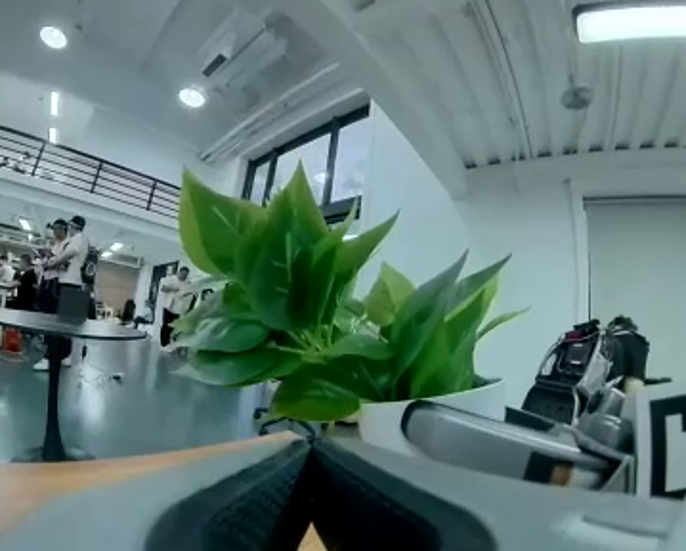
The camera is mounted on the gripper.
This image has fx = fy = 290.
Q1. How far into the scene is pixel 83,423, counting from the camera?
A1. That's 1330 millimetres.

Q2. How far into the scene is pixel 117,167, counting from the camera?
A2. That's 4825 millimetres.

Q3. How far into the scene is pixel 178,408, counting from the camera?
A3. That's 2122 millimetres.

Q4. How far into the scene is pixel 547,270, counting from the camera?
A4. That's 2308 millimetres.

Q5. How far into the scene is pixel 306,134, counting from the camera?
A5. That's 5306 millimetres.

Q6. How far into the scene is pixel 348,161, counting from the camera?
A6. That's 4548 millimetres.

